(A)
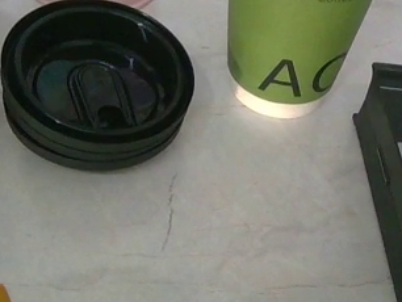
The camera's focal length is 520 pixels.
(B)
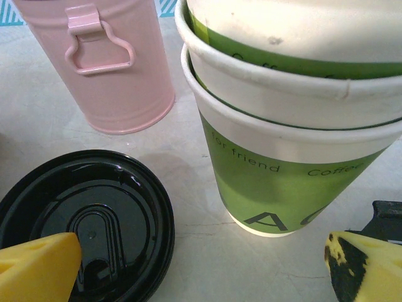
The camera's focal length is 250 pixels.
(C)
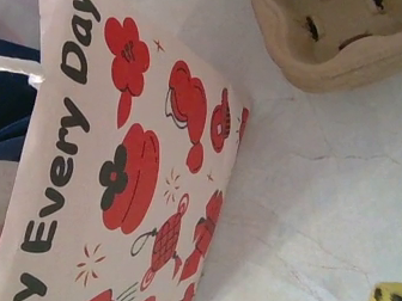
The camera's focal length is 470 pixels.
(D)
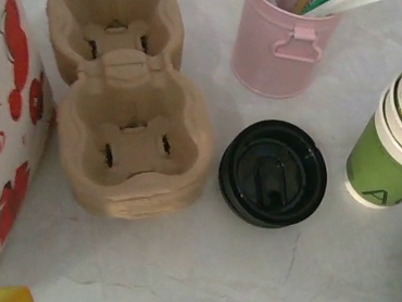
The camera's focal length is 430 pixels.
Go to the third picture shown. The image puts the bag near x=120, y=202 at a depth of 23 centimetres.
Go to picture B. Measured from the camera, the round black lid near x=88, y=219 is 14 centimetres away.
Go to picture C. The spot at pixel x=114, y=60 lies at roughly 21 centimetres from the camera.
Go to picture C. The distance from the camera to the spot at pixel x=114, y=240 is 23 centimetres.
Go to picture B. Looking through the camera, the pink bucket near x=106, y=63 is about 17 centimetres away.
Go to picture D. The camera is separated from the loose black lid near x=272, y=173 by 37 centimetres.
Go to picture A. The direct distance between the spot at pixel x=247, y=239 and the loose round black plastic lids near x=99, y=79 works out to 11 centimetres.
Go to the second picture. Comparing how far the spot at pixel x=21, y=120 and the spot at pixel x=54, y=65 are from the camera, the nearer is the spot at pixel x=54, y=65.
